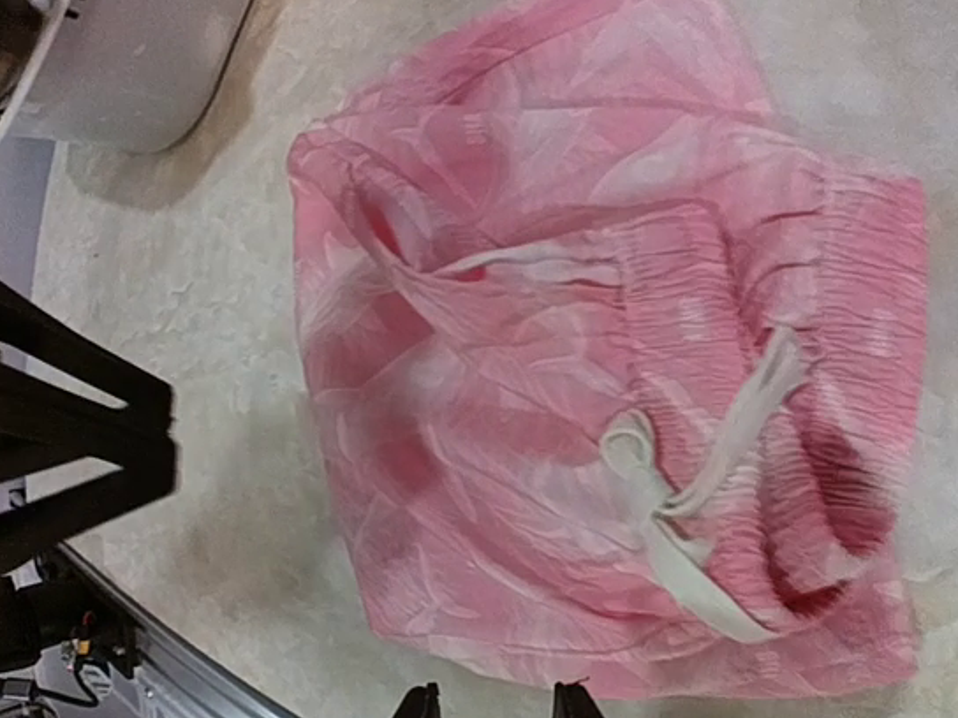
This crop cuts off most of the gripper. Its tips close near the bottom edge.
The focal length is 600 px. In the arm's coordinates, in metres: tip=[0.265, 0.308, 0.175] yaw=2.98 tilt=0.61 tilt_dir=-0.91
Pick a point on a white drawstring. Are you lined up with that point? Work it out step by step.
White drawstring: at (675, 555)
Spot straight below the gripper: (640, 553)
Offset right in the image ~ 0.012 m
Offset up in the image ~ 0.001 m
Image right, in the arm's axes = (cos(yaw), sin(yaw)) = (cos(2.98), sin(2.98)) = (-0.987, 0.161)
Image up, in the arm's axes = (-sin(yaw), cos(yaw)) = (-0.161, -0.987)
Move = offset right * image right + offset up * image up = 0.012 * (-0.987, 0.161) + 0.001 * (-0.161, -0.987) = (-0.012, 0.001) m
Goal = tip + move = (0.265, 0.308) + (-0.012, 0.001) = (0.253, 0.309) m
Distance to move = sqrt((-0.012)**2 + 0.001**2) = 0.012 m
Lined up (within 0.02 m)? 0.012 < 0.02, so yes
